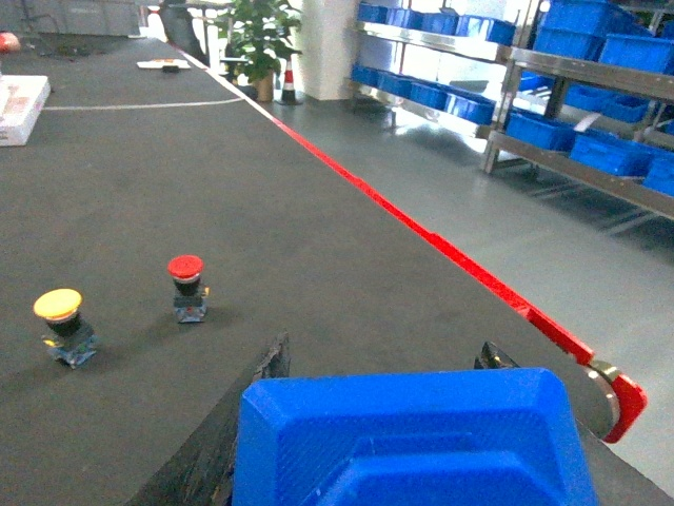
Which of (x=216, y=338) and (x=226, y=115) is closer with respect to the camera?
(x=216, y=338)

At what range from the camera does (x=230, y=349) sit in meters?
0.488

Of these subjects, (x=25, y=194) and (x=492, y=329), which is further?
(x=25, y=194)

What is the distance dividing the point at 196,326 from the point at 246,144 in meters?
0.697

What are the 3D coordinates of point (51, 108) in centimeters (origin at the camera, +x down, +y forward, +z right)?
(-44.5, 121.6, -84.7)

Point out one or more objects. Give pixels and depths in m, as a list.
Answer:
- red push button [186, 286]: 0.487 m

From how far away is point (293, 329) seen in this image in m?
0.526

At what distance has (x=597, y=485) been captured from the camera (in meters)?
0.059

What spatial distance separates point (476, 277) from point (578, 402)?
9.98 inches

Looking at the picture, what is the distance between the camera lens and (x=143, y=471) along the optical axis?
1.189 feet

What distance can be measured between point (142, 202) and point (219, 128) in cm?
48.0

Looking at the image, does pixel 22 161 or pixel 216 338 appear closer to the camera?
pixel 216 338

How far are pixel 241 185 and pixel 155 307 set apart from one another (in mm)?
412

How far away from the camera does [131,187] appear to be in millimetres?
837

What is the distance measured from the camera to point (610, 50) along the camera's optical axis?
2.361 meters

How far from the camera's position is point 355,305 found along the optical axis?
58.0 cm

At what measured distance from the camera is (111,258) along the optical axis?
2.045ft

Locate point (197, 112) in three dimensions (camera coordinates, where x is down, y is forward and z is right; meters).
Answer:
(-0.460, 1.296, -0.455)
